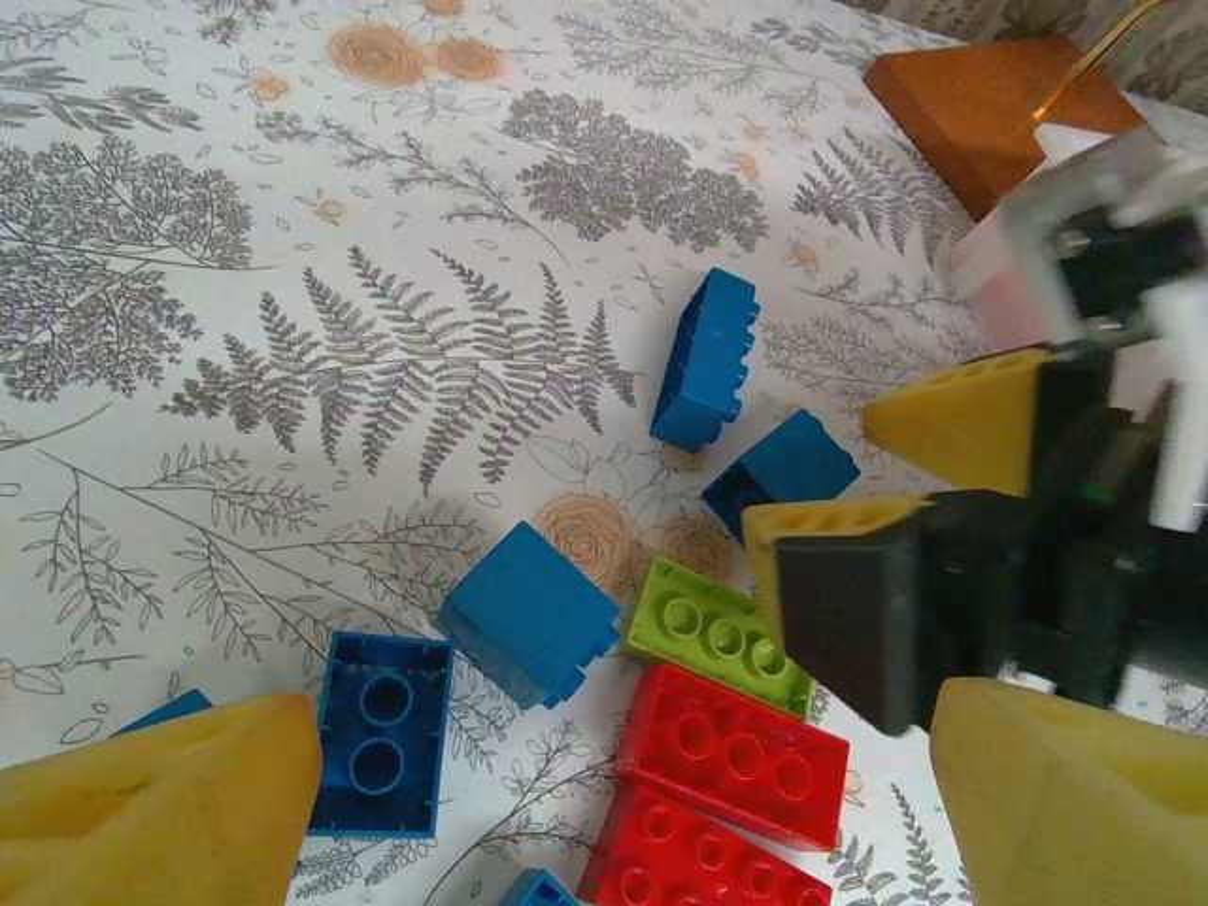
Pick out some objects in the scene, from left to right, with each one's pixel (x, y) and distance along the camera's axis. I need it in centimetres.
blue toy brick: [384, 708]; 19.0 cm
blue toy brick: [525, 616]; 19.9 cm
red toy brick: [652, 848]; 19.4 cm
blue toy brick: [704, 372]; 25.8 cm
red toy brick: [733, 757]; 21.2 cm
brown wooden base: [967, 110]; 43.2 cm

